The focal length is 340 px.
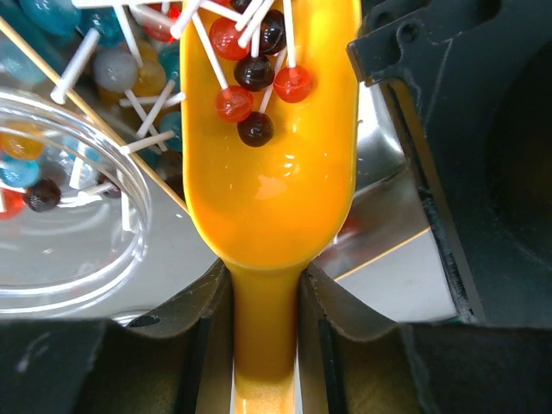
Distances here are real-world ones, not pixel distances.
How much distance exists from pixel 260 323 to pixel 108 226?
0.114 meters

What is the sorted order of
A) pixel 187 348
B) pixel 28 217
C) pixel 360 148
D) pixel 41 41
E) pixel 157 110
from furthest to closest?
pixel 360 148
pixel 28 217
pixel 157 110
pixel 41 41
pixel 187 348

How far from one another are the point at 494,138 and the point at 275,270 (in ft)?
0.231

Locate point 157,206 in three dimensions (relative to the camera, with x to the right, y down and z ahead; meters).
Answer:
(-0.065, -0.002, 0.185)

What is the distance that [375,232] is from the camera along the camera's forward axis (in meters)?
0.192

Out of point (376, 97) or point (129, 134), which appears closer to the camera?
point (129, 134)

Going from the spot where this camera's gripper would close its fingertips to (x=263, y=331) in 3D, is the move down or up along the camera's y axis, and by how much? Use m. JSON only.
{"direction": "down", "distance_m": 0.021}

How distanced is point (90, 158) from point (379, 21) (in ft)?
0.411

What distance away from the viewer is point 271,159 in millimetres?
136

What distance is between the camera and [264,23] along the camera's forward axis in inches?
4.85

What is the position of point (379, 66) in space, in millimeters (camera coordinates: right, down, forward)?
(21, -29, 68)

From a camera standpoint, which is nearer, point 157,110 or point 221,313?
point 221,313

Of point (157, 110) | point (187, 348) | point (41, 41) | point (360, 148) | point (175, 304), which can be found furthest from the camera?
point (360, 148)

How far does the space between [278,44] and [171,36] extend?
4.1cm

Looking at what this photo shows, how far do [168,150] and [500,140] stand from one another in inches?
5.44

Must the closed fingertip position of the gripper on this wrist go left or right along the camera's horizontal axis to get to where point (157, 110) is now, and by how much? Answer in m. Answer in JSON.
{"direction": "left", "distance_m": 0.048}

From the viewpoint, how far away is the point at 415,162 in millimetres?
92

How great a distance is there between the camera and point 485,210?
2.83 inches

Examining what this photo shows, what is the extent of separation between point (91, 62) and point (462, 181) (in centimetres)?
13.2

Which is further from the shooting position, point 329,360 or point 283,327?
point 283,327

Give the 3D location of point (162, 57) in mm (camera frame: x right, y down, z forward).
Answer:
(-46, -62, 136)

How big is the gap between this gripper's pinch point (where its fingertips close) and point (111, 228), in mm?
95

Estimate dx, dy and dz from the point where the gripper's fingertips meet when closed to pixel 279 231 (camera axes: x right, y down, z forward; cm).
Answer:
(0.5, -1.2, -2.8)

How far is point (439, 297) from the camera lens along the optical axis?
376 millimetres

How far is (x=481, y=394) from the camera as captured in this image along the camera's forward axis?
0.030 m

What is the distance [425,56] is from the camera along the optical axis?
6.5cm

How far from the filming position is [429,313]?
0.397 metres
